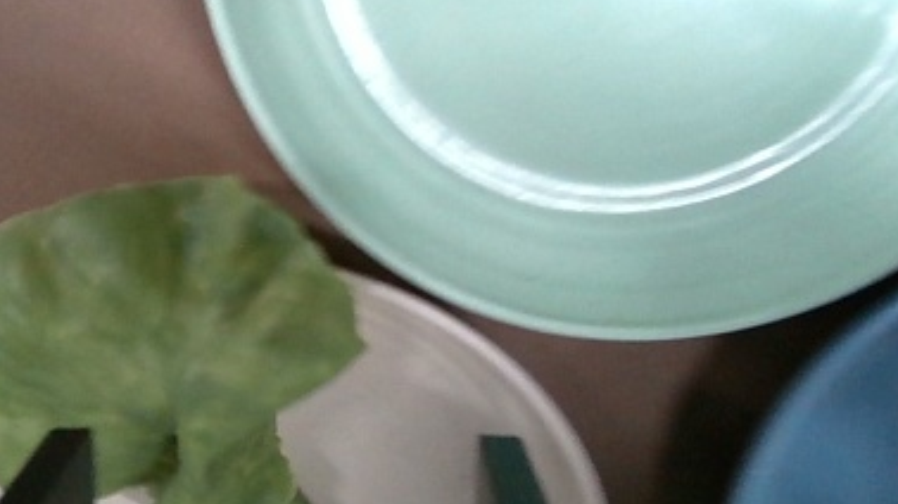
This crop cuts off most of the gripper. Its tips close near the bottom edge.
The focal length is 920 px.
The left/right displacement of the lettuce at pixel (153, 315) relative to the tool tip is 0.030 m left.
Taken left-right from the claw, the blue plate at pixel (887, 488) is located 0.162 m right.
Ignoring sideways offset, the blue plate at pixel (887, 488) is ahead of the fingertips along the tool axis by 0.087 m.
Along the gripper's pointing direction, the lettuce lies ahead of the fingertips by 0.036 m.
